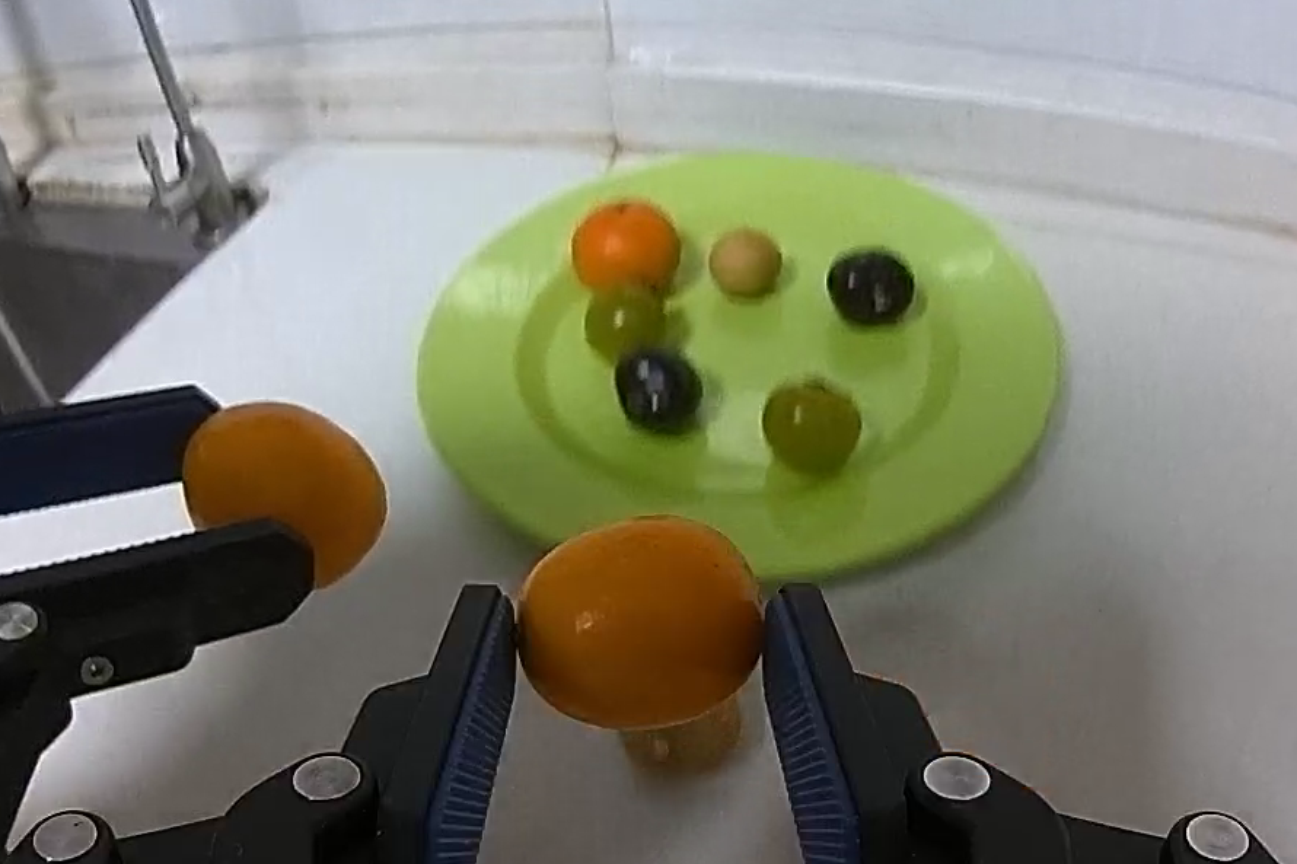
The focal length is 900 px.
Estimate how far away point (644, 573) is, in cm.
11.7
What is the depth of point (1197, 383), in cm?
28.2
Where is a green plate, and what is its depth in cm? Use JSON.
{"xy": [953, 386], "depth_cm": 27.8}
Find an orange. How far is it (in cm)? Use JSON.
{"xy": [637, 617], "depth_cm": 11.4}
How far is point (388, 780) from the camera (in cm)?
7.9
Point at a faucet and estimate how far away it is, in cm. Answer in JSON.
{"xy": [200, 197], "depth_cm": 45.4}
